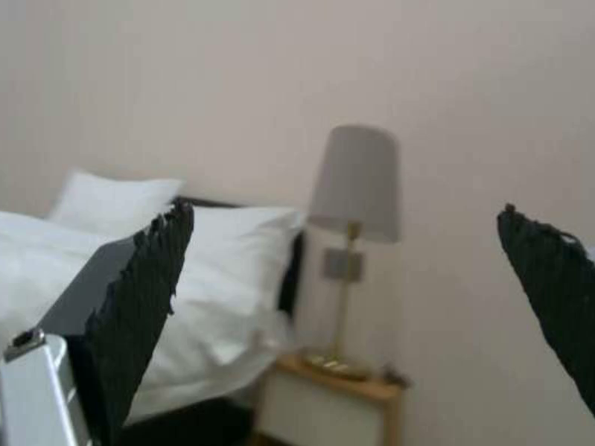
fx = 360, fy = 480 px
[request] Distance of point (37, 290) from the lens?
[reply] around 606 mm
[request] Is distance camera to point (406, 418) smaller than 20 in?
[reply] no
